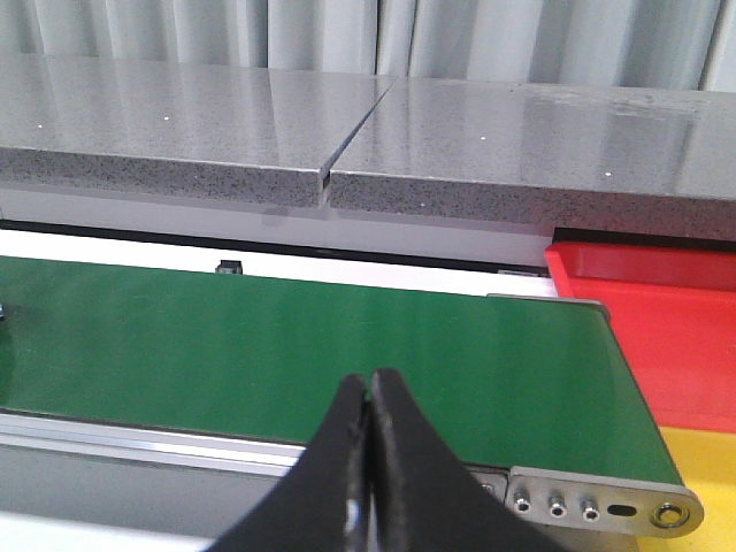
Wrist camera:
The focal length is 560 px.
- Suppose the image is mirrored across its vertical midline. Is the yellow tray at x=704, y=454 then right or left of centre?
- Left
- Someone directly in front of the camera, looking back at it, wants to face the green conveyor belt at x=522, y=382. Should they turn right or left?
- Left
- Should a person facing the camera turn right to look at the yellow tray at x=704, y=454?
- No
